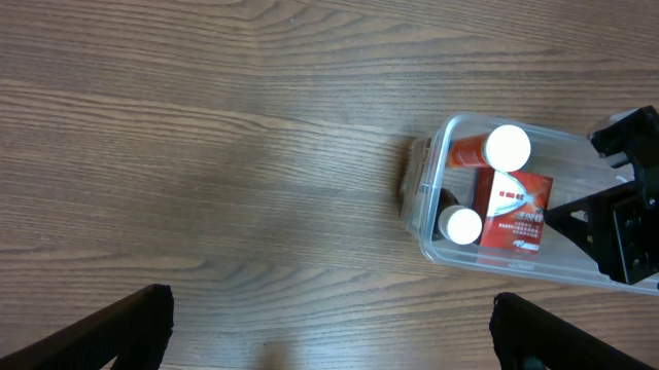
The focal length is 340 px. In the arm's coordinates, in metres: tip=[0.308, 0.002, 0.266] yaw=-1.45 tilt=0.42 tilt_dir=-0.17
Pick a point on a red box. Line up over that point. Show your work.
Red box: pixel (511, 195)
Going straight down, the gripper lands at: (298, 203)
Error right in the picture: about 0.224 m
Error up in the picture: about 0.011 m
Picture right, in the arm's axes = (cos(yaw), sin(yaw)) = (cos(-1.45), sin(-1.45)) = (0.121, -0.993)
Picture up, in the arm's axes = (-sin(yaw), cos(yaw)) = (0.993, 0.121)
Move = error right * picture right + error up * picture up = 0.224 * (0.121, -0.993) + 0.011 * (0.993, 0.121) = (0.038, -0.221) m
Target = tip + move = (0.308, 0.002) + (0.038, -0.221) = (0.346, -0.219) m
Distance to move = sqrt(0.038^2 + (-0.221)^2) = 0.224 m
Lined up before the move (within 0.02 m)? 0.224 >= 0.02, so no
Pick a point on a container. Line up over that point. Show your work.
Container: pixel (563, 159)
Going straight down, the gripper lands at: (298, 203)
Error right in the picture: about 0.320 m
Error up in the picture: about 0.052 m
Picture right, in the arm's axes = (cos(yaw), sin(yaw)) = (cos(-1.45), sin(-1.45)) = (0.121, -0.993)
Picture up, in the arm's axes = (-sin(yaw), cos(yaw)) = (0.993, 0.121)
Move = error right * picture right + error up * picture up = 0.320 * (0.121, -0.993) + 0.052 * (0.993, 0.121) = (0.090, -0.311) m
Target = tip + move = (0.308, 0.002) + (0.090, -0.311) = (0.398, -0.309) m
Distance to move = sqrt(0.090^2 + (-0.311)^2) = 0.324 m
Lined up before the move (within 0.02 m)? 0.324 >= 0.02, so no
